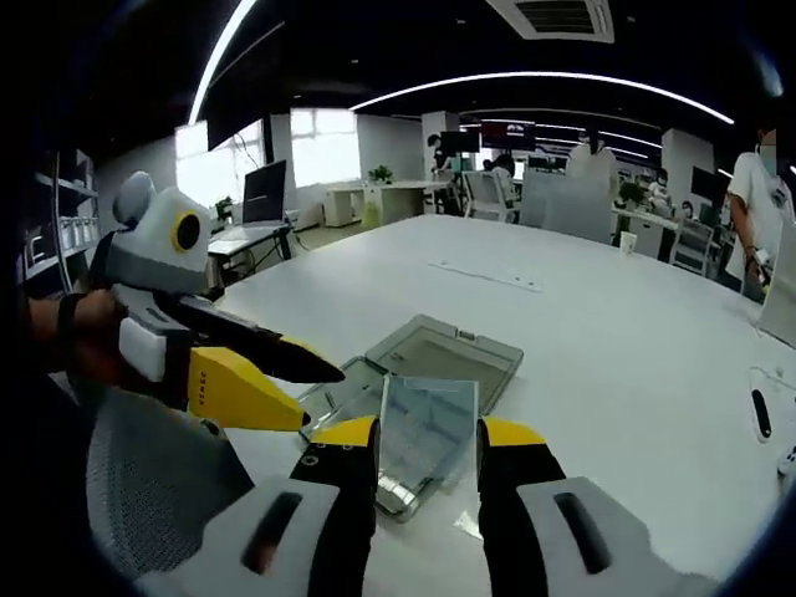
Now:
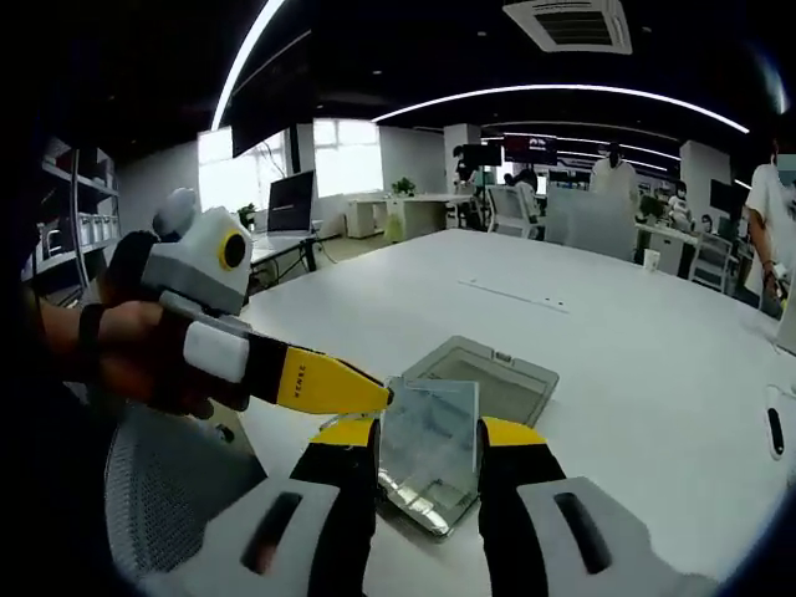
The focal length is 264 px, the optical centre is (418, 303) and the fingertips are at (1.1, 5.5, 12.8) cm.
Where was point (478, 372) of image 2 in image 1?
[442, 351]
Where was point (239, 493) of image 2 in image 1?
[218, 483]
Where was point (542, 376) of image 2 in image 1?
[507, 353]
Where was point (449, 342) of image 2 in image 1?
[413, 322]
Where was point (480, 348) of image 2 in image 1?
[444, 327]
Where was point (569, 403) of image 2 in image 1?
[535, 380]
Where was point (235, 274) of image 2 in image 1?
[190, 256]
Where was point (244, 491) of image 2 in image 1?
[233, 486]
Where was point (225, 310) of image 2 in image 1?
[185, 292]
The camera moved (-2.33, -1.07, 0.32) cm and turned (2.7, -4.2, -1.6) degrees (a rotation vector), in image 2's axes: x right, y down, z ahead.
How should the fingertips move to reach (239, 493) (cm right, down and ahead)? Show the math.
In image 1: (218, 483)
Lens distortion: too large to triangulate
Depth by eye ~ 16.5 cm
Right of the camera ~ -18.0 cm
Down from the camera ~ 19.1 cm
Offset = (right, down, depth) - fingertips = (-18.0, 19.1, 16.5) - (1.1, 5.5, 12.8) = (-19.1, 13.6, 3.7) cm
Between the fingers? no
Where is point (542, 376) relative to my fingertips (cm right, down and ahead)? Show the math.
In image 1: (507, 353)
Lens distortion: too large to triangulate
Depth by eye ~ 29.3 cm
Right of the camera ~ 15.4 cm
Down from the camera ~ 9.0 cm
Offset = (right, down, depth) - fingertips = (15.4, 9.0, 29.3) - (1.1, 5.5, 12.8) = (14.3, 3.5, 16.5) cm
Between the fingers? no
